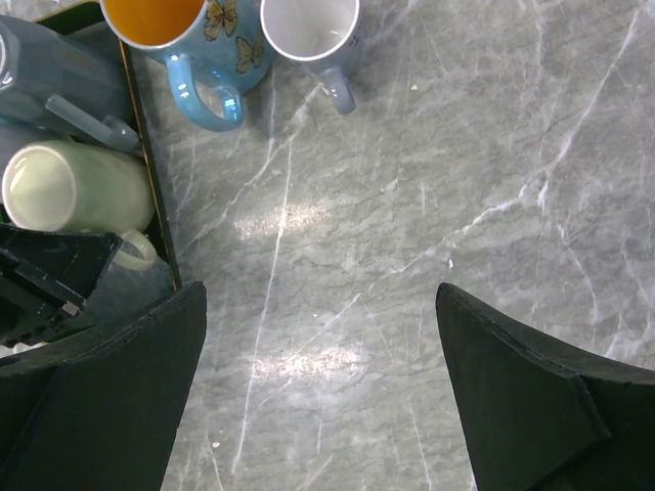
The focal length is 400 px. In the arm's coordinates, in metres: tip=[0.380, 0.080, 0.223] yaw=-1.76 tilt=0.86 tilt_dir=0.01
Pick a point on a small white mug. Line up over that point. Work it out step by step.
Small white mug: pixel (317, 33)
Spot straight below the gripper: (386, 256)
Gap right in the image ≈ -0.059 m
Gap up in the image ≈ 0.194 m
Image right, in the arm's axes = (cos(yaw), sin(yaw)) = (cos(-1.76), sin(-1.76)) = (-0.188, -0.982)
Image up, in the arm's axes = (-sin(yaw), cos(yaw)) = (0.982, -0.188)
Move = gap right · image right + gap up · image up = -0.059 · (-0.188, -0.982) + 0.194 · (0.982, -0.188) = (0.202, 0.021) m
Target = tip + move = (0.380, 0.080) + (0.202, 0.021) = (0.582, 0.101) m
Length of the move = √(0.202² + 0.021²) = 0.203 m
Lined up already (within 0.02 m)? 0.203 ≥ 0.02, so no
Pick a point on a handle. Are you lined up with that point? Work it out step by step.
Handle: pixel (113, 132)
Spot straight below the gripper: (386, 256)
Gap right in the image ≈ -0.227 m
Gap up in the image ≈ 0.107 m
Image right, in the arm's axes = (cos(yaw), sin(yaw)) = (cos(-1.76), sin(-1.76)) = (-0.188, -0.982)
Image up, in the arm's axes = (-sin(yaw), cos(yaw)) = (0.982, -0.188)
Move = gap right · image right + gap up · image up = -0.227 · (-0.188, -0.982) + 0.107 · (0.982, -0.188) = (0.148, 0.203) m
Target = tip + move = (0.380, 0.080) + (0.148, 0.203) = (0.528, 0.283) m
Length of the move = √(0.148² + 0.203²) = 0.251 m
Lined up (within 0.02 m)? 0.251 ≥ 0.02, so no
